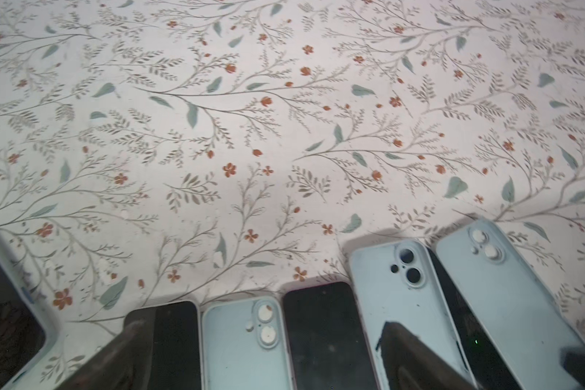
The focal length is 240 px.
For 'the gripper does not have the dark phone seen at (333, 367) on its ___ side' to be accurate in the camera view, which word goes in the blank, right or left? Left.
If the image were rotated by four quarter turns, would the pale grey-blue phone case seen at (510, 300) sit on the right or left? Right.
